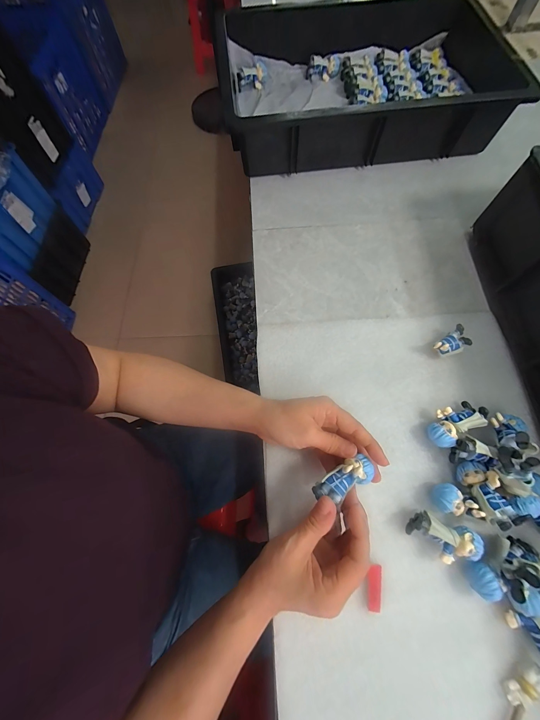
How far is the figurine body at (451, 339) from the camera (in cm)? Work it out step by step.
Endpoints: (433, 348), (464, 329)
Physical size ≈ 4.4 cm
Size in the image = √((464 − 433)² + (348 − 329)²) = 36 px
Focal length ≈ 280 px
Distance from the camera = focal length × physical size ÷ size in the image = 280 × 4.4 ÷ 36 = 34.2 cm
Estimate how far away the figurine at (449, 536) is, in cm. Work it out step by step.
Endpoints: (409, 518), (480, 559)
Physical size ≈ 7.9 cm
Size in the image = √((480 − 409)² + (559 − 518)²) = 82 px
Distance from the camera = focal length × physical size ÷ size in the image = 280 × 7.9 ÷ 82 = 27.0 cm
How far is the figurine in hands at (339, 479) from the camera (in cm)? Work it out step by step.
Endpoints: (317, 500), (371, 461)
Physical size ≈ 6.0 cm
Size in the image = √((371 − 317)² + (500 − 461)²) = 67 px
Distance from the camera = focal length × physical size ÷ size in the image = 280 × 6.0 ÷ 67 = 25.1 cm
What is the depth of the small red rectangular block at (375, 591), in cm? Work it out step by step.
Endpoints: (374, 563), (374, 613)
Physical size ≈ 4.7 cm
Size in the image = 613 − 563 = 50 px
Distance from the camera = focal length × physical size ÷ size in the image = 280 × 4.7 ÷ 50 = 26.3 cm
